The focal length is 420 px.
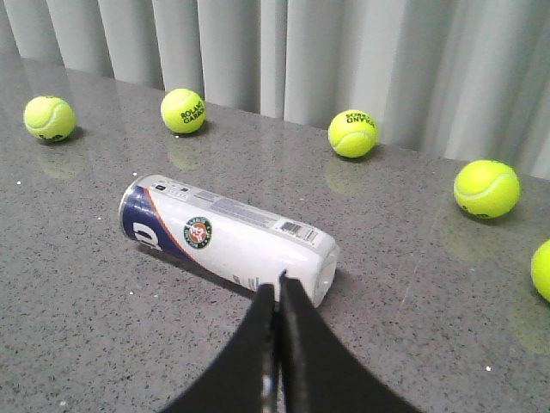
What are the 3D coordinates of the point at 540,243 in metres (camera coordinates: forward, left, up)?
(0.471, -0.295, -0.051)

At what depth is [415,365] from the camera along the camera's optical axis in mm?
343

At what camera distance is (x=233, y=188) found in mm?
556

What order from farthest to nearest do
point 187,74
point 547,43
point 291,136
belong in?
1. point 187,74
2. point 291,136
3. point 547,43

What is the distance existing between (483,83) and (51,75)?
0.83 meters

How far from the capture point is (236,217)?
38.1cm

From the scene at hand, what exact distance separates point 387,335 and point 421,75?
1.293 feet

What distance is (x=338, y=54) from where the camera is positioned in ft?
2.13

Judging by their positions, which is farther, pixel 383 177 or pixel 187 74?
pixel 187 74

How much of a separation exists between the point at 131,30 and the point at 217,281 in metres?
0.59

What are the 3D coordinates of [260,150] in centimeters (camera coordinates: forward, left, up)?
(64.5, 1.7, 7.1)

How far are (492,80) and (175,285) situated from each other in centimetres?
47.3

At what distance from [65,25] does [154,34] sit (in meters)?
0.23

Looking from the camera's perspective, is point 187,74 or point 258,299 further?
point 187,74

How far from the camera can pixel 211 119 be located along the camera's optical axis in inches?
28.86

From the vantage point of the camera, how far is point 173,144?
0.66m

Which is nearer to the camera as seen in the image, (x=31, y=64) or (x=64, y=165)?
(x=64, y=165)

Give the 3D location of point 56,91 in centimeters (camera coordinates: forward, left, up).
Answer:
(82.6, 41.8, 20.3)

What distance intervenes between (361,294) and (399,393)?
99mm

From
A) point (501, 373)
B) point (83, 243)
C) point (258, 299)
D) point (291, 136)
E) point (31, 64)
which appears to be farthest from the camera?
point (31, 64)

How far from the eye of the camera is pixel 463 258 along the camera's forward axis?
0.45m

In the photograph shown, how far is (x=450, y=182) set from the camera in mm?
570

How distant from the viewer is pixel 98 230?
1.577 feet
